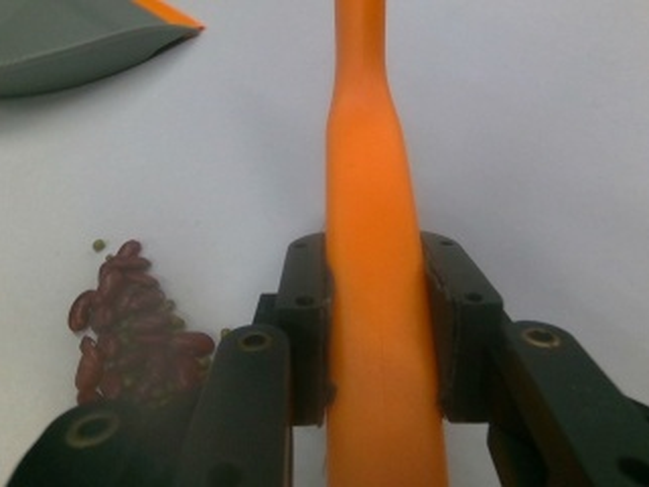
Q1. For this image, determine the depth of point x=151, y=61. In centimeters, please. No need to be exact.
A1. 25 cm

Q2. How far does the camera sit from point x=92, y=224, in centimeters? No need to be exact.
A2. 20 cm

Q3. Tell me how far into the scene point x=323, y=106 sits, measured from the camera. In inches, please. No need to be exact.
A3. 9 in

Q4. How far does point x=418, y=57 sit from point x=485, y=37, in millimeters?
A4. 42 mm

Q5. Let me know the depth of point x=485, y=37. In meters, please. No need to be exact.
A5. 0.24 m

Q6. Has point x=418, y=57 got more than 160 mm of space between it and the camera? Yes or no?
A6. Yes

